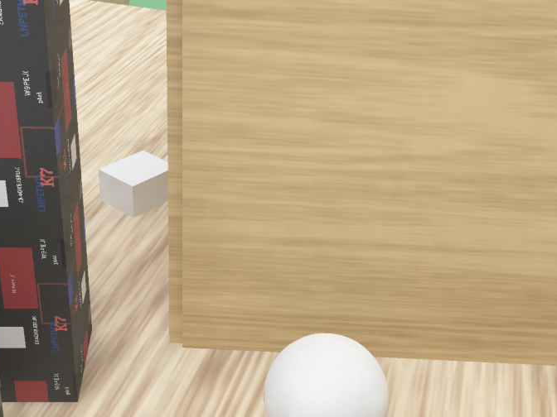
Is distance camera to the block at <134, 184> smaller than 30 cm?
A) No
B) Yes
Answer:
A
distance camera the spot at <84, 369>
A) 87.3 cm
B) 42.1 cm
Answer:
B
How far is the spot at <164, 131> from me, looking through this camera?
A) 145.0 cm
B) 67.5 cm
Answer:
B
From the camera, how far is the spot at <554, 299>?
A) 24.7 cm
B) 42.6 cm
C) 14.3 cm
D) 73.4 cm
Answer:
B
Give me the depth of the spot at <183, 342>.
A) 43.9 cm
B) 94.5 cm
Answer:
A
